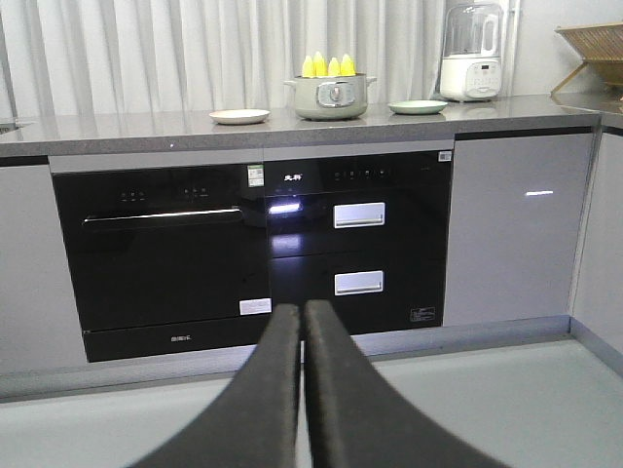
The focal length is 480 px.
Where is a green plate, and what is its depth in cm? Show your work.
Location: (418, 106)
Opposite edges: (389, 107), (445, 107)
Size in the image = 445 - 389 = 56 px
Physical size ~ 18.0 cm
Distance = focal length * physical size / size in the image = 480 * 18.0 / 56 = 154.3 cm
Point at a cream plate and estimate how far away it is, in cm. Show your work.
Location: (240, 116)
Opposite edges: (210, 117), (268, 117)
Size in the image = 268 - 210 = 58 px
Physical size ~ 18.2 cm
Distance = focal length * physical size / size in the image = 480 * 18.2 / 58 = 150.6 cm
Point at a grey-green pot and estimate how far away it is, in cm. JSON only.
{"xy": [330, 96], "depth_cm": 148.1}
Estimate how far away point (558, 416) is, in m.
1.41
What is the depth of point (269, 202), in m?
1.47
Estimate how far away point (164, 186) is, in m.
1.41
